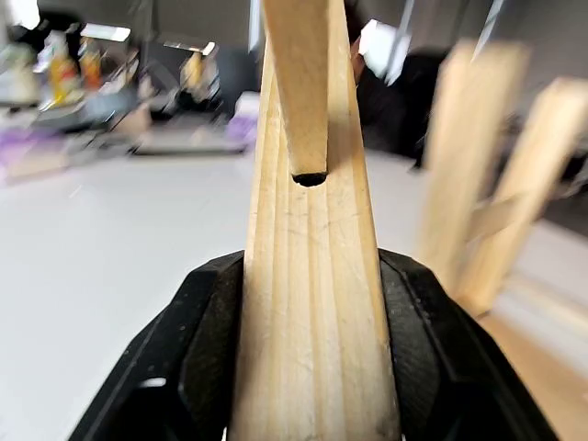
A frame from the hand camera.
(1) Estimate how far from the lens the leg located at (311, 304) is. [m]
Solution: 0.075 meters.
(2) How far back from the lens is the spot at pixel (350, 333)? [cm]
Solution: 7.1 centimeters.
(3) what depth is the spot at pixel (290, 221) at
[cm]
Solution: 8.7 centimeters.
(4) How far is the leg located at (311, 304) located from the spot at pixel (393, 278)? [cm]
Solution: 2.3 centimeters.
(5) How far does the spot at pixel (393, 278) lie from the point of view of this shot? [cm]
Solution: 7.3 centimeters.
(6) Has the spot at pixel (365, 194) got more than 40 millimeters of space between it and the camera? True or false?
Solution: True.
